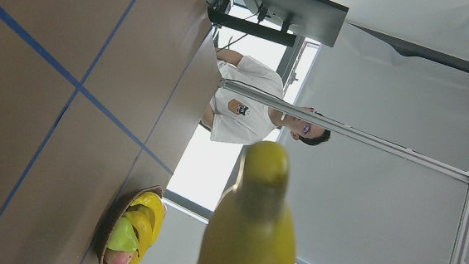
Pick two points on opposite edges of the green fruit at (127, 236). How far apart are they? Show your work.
True span: about 6.9 cm
Edges: (112, 231), (138, 240)
Apparent span = sqrt((138 - 112)^2 + (240 - 231)^2) = 28 px
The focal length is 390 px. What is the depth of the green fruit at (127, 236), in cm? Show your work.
Depth = focal length * true span / apparent span = 390 * 6.9 / 28 = 96.1 cm
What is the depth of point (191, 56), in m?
1.069
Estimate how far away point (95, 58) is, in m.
0.645
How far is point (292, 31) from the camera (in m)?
1.357
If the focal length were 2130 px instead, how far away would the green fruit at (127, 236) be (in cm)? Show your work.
Depth = focal length * true span / apparent span = 2130 * 6.9 / 28 = 524.9 cm
